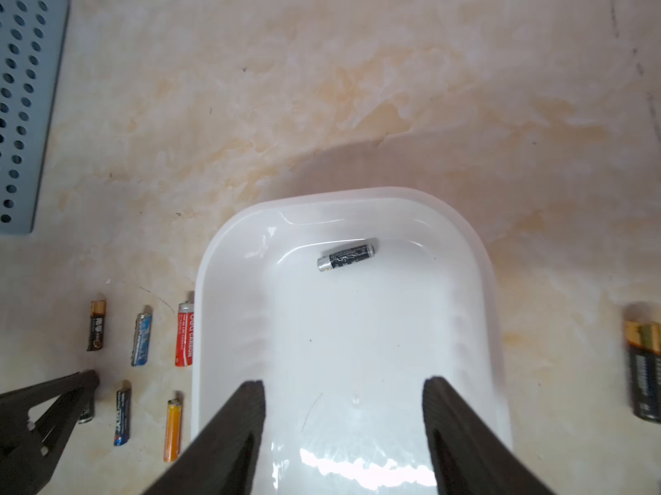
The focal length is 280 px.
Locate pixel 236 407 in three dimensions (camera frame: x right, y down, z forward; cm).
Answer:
(-2.8, 4.5, 8.5)

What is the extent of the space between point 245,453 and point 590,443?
0.652 feet

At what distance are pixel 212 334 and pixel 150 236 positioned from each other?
15.2 centimetres

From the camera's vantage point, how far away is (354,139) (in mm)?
221

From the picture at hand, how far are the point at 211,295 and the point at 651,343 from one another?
25.3cm

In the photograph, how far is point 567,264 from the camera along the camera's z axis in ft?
0.560

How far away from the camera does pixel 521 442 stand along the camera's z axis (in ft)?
0.555

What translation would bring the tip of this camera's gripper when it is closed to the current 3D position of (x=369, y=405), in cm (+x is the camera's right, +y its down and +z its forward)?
(2.4, 5.4, 9.9)

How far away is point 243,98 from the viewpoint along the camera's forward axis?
0.846 feet

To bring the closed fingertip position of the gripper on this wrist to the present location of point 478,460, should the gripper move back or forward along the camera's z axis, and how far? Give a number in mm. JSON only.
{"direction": "back", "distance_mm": 28}

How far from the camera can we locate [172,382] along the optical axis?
25.0 cm

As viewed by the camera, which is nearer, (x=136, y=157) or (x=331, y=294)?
(x=331, y=294)

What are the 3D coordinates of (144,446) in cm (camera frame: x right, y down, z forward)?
(-16.4, 16.4, 25.3)

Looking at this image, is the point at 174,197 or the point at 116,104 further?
the point at 116,104

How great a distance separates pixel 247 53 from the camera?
10.29 inches

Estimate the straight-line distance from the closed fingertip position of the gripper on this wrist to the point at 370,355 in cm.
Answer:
10.7

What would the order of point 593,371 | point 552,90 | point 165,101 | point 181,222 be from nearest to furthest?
point 593,371 → point 552,90 → point 181,222 → point 165,101

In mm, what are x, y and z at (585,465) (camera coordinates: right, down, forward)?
(150, 120, 159)

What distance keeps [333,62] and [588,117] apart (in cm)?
18.9

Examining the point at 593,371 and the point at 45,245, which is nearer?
the point at 593,371

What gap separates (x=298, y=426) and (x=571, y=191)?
0.793 ft

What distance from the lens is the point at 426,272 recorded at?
0.629 feet

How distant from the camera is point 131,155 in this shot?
0.955 feet

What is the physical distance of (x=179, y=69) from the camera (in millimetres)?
284

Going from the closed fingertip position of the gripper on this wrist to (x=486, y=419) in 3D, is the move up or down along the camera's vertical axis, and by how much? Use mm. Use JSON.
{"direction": "down", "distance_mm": 29}

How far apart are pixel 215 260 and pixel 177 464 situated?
127mm

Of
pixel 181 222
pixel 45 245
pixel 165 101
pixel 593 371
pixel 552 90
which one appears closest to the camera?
pixel 593 371
